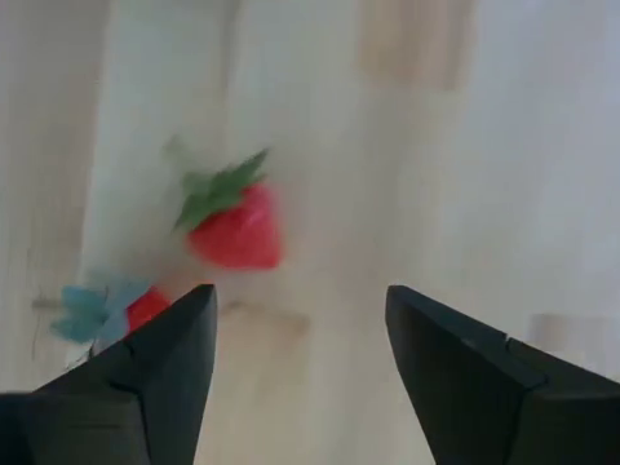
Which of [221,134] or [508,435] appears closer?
[508,435]

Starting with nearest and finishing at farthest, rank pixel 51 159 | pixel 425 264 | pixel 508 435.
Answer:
pixel 508 435
pixel 51 159
pixel 425 264

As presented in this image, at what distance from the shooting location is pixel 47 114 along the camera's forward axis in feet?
0.489

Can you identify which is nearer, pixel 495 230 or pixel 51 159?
pixel 51 159

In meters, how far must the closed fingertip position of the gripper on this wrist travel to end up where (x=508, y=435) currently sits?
0.054

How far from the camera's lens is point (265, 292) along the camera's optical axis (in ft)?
0.541

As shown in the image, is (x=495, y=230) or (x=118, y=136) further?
(x=495, y=230)

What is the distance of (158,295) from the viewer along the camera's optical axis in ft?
0.518

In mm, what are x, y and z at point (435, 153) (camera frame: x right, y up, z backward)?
(50, 32, -174)

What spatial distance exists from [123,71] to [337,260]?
0.360ft

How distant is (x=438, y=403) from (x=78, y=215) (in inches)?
5.43

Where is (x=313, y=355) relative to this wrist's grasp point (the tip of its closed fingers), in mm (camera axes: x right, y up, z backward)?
(0, -31, -60)

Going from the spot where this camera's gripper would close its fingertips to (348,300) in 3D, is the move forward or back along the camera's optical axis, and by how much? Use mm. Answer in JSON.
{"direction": "forward", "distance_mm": 61}

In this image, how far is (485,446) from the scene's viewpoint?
7.1 cm

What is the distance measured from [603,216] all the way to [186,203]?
0.173 m

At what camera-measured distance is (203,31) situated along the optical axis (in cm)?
15.7

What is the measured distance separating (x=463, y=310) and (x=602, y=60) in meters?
0.119

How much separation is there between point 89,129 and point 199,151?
0.042m

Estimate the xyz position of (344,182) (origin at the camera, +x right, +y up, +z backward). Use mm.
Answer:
(13, 20, -168)

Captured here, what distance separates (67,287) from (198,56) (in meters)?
0.102

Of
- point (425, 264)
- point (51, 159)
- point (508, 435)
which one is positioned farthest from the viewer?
point (425, 264)

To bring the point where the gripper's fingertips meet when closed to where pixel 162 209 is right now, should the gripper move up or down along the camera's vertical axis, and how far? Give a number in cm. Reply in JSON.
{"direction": "up", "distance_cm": 2.7}

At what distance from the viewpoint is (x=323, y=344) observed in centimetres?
17.0

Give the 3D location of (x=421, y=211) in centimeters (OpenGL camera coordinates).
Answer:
(4.5, 0.9, -17.4)

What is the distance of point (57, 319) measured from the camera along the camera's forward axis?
153mm

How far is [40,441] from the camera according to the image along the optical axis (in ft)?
0.111

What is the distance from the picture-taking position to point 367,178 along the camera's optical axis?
170mm
